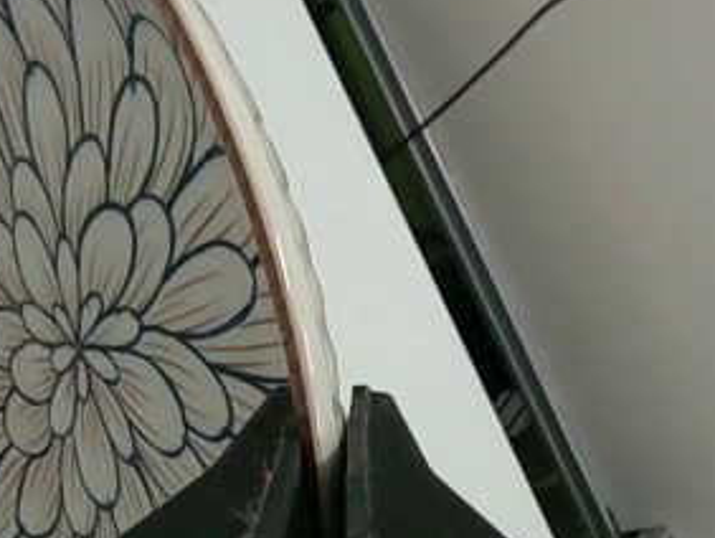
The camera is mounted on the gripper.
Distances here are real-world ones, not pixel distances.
distance from point (356, 333) to point (54, 455) is roughly 45.8cm
In this photo, of point (356, 333) and the held plate near (39, 234), the one closer to the camera is the held plate near (39, 234).
A string stretched from the held plate near (39, 234) to point (521, 133) would measure 77.8cm.
The picture puts point (619, 445) at a depth of 99.3cm.
Point (706, 224) sits 88.1cm from the camera.
As the crow flies, point (191, 333) to point (619, 445) is 88.6cm.
